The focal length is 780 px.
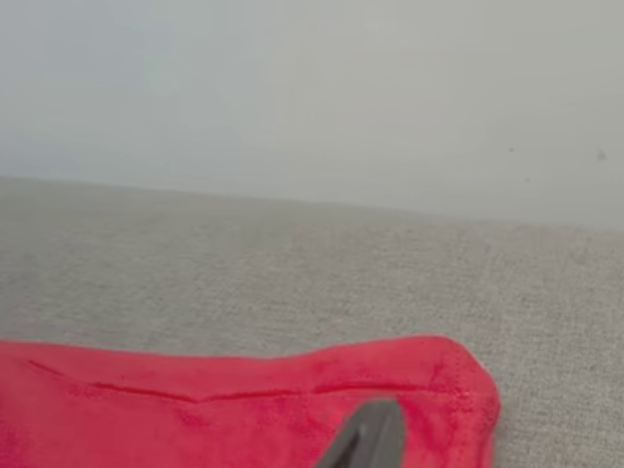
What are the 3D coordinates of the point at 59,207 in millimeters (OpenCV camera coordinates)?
(-123, -12, 448)

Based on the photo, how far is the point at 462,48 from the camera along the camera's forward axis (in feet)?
1.662

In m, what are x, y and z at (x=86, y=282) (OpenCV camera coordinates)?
(-0.091, 0.021, 0.369)

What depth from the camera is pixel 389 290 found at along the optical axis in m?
0.332

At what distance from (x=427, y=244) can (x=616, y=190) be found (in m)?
0.216

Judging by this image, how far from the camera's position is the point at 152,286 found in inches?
14.14

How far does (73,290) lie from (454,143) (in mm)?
274

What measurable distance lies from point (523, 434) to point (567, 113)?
0.312m

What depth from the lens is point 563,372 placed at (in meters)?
0.268

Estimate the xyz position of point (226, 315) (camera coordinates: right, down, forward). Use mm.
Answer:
(-32, 33, 330)

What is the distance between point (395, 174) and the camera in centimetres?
56.5

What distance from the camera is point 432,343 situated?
0.856ft

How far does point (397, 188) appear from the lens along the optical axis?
1.877ft

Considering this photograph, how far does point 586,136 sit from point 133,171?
0.334 m

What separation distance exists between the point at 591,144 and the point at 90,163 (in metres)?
0.369

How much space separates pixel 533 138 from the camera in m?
0.518

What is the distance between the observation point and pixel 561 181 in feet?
1.720

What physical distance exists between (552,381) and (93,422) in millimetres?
151
